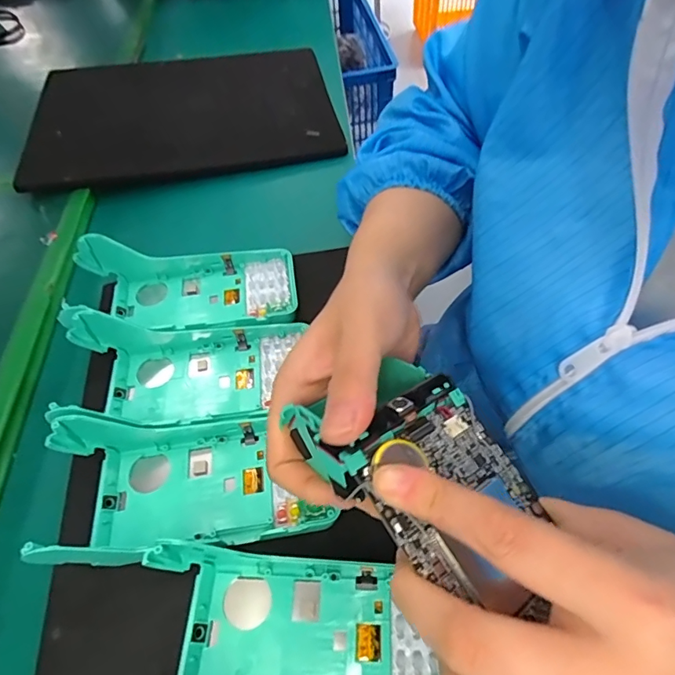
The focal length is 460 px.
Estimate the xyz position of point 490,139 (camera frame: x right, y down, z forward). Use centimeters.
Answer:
(8.4, -10.9, 25.4)

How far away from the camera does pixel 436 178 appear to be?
1.063 ft

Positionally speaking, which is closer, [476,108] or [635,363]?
[635,363]

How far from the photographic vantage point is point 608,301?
208 millimetres

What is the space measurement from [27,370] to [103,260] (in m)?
0.104

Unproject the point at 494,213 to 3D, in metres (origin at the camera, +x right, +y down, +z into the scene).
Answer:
(0.087, -0.069, 0.258)

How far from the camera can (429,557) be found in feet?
0.568

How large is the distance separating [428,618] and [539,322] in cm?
14.5

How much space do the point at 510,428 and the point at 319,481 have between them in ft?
0.340

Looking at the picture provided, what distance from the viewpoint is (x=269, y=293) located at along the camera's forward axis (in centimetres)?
38.9

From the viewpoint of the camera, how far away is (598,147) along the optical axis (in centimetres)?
22.5

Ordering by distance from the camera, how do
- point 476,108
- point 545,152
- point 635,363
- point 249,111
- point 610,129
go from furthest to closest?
1. point 249,111
2. point 476,108
3. point 545,152
4. point 610,129
5. point 635,363

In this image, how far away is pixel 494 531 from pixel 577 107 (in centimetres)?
20.5

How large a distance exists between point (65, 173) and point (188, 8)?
0.514 metres

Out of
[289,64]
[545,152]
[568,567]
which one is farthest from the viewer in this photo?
[289,64]

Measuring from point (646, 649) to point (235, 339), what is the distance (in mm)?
298

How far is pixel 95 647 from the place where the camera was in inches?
10.23

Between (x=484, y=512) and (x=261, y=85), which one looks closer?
(x=484, y=512)

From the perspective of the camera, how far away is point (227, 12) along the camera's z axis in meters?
0.806

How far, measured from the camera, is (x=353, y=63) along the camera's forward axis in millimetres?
1615

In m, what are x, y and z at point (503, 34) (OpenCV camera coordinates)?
(0.104, -0.189, 0.289)

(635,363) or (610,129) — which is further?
(610,129)

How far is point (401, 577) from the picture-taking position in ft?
0.558
